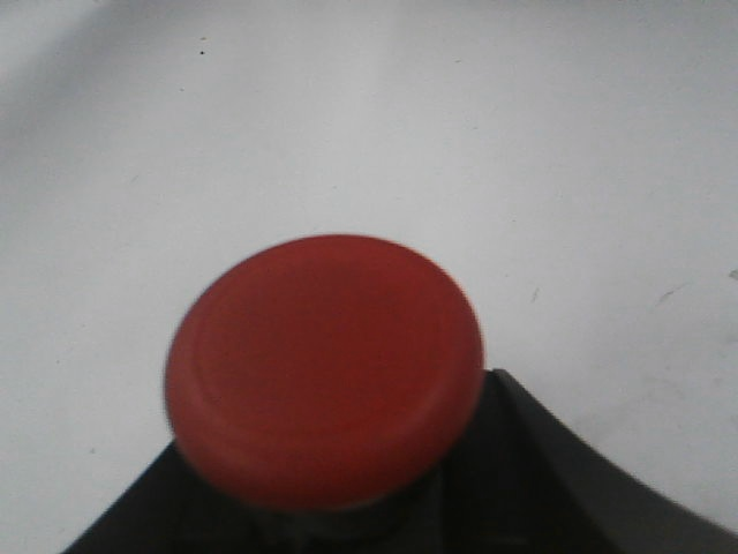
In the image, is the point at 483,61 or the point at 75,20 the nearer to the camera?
the point at 483,61

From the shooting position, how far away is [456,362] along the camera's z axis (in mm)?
76

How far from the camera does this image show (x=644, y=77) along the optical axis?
0.675 feet

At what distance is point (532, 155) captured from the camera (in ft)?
0.63

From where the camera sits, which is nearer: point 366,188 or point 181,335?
point 181,335

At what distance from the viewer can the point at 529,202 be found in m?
0.18

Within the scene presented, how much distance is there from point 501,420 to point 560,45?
0.599 ft

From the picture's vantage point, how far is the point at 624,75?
0.685 ft

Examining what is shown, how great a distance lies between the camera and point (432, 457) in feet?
0.24

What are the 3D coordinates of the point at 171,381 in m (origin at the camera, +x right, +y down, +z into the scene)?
(-0.026, 0.016, 0.077)

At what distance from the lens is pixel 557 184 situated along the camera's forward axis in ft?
0.60

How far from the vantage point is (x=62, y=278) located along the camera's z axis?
194 millimetres

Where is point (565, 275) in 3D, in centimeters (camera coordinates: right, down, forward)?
(5.7, 0.4, 16.2)

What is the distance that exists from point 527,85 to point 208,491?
0.606 feet

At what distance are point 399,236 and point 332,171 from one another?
39mm

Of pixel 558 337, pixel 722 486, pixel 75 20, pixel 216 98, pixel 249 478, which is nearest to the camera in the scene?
pixel 249 478

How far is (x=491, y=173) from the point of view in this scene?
7.47 inches

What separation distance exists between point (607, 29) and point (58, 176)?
0.23 meters

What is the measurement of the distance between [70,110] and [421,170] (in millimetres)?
172

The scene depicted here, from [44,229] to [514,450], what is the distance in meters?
0.19

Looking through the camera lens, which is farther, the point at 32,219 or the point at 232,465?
the point at 32,219

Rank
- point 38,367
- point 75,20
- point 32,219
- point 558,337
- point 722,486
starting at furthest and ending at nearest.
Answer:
point 75,20 > point 32,219 > point 38,367 > point 558,337 > point 722,486

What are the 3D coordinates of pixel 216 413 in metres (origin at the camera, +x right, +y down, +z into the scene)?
(-0.019, 0.019, 0.072)
